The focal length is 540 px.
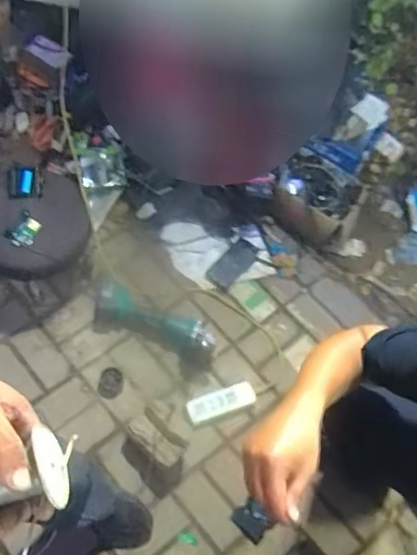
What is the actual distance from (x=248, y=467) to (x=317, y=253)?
43.33 inches

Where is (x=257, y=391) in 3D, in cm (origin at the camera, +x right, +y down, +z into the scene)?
(12.7, 30.5, 141.7)

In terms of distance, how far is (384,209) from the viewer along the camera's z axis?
6.005 ft

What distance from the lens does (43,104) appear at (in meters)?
1.794

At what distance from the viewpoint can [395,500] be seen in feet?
4.330

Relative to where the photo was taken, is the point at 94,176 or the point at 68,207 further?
the point at 94,176

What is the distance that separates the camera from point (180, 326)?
1.436 metres

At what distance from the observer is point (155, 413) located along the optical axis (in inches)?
49.11

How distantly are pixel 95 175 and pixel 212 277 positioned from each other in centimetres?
46.4

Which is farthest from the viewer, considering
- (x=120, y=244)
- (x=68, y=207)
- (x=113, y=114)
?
(x=113, y=114)

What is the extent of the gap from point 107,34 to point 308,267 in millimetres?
932

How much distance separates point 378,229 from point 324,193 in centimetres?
24.0

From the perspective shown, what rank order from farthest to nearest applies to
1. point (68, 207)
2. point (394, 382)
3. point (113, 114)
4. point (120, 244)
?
1. point (113, 114)
2. point (120, 244)
3. point (68, 207)
4. point (394, 382)

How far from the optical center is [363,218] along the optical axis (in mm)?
1811

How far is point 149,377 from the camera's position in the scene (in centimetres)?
138.4

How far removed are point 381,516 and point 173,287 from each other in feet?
2.602

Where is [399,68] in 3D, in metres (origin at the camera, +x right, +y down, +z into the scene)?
(0.595, -0.649, 1.908)

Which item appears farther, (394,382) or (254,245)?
(254,245)

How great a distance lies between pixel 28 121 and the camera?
1713 millimetres

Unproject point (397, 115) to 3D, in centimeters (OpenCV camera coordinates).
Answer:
(64.1, -54.6, 205.3)

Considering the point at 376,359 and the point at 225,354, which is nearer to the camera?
the point at 376,359

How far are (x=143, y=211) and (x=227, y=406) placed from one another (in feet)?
2.134

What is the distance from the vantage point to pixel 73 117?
174.6 centimetres
